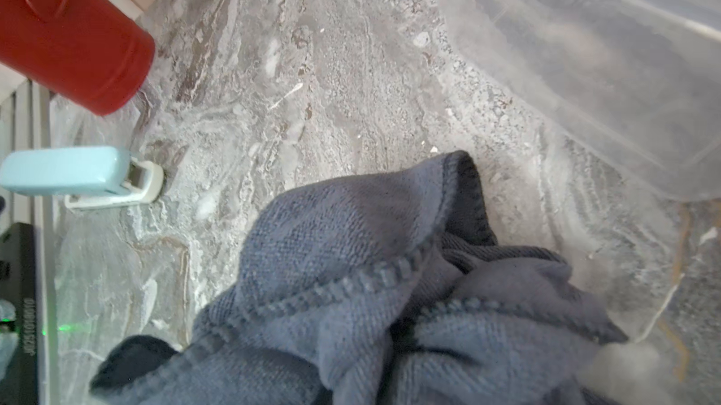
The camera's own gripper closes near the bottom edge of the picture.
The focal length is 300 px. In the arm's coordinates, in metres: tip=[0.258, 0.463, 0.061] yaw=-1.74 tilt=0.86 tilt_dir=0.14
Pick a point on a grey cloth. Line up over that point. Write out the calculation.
Grey cloth: at (387, 338)
Spot straight below the gripper: (376, 385)
Offset right in the picture ~ 0.012 m
Offset up in the picture ~ 0.013 m
Picture right, in the arm's axes = (cos(yaw), sin(yaw)) = (cos(-1.74), sin(-1.74)) = (-0.168, -0.986)
Picture up, in the arm's axes = (-sin(yaw), cos(yaw)) = (0.986, -0.168)
Move = offset right * picture right + offset up * picture up = 0.012 * (-0.168, -0.986) + 0.013 * (0.986, -0.168) = (0.011, -0.014) m
Goal = tip + move = (0.258, 0.463) + (0.011, -0.014) = (0.269, 0.449) m
Distance to move = sqrt(0.011**2 + (-0.014)**2) = 0.018 m
Already lined up (within 0.02 m)? 0.018 < 0.02, so yes
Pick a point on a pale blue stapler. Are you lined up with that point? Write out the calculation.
Pale blue stapler: at (100, 179)
Spot straight below the gripper: (376, 385)
Offset right in the picture ~ -0.197 m
Offset up in the picture ~ 0.101 m
Picture right, in the arm's axes = (cos(yaw), sin(yaw)) = (cos(-1.74), sin(-1.74)) = (-0.168, -0.986)
Picture up, in the arm's axes = (-sin(yaw), cos(yaw)) = (0.986, -0.168)
Move = offset right * picture right + offset up * picture up = -0.197 * (-0.168, -0.986) + 0.101 * (0.986, -0.168) = (0.133, 0.177) m
Goal = tip + move = (0.258, 0.463) + (0.133, 0.177) = (0.391, 0.640) m
Distance to move = sqrt(0.133**2 + 0.177**2) = 0.221 m
Lined up (within 0.02 m)? 0.221 >= 0.02, so no
